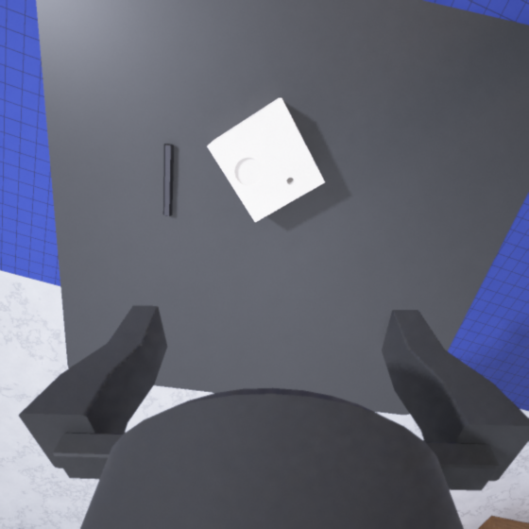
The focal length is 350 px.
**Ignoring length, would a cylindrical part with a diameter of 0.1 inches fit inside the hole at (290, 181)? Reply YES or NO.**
YES

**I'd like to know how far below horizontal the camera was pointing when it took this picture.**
64 degrees

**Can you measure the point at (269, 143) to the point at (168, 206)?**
4.1 inches

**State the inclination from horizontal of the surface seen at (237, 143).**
0 degrees

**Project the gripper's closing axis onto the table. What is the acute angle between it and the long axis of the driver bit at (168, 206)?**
82 degrees

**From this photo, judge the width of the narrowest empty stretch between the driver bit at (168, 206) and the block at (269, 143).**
1.2 inches

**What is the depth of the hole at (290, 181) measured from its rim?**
0.3 inches

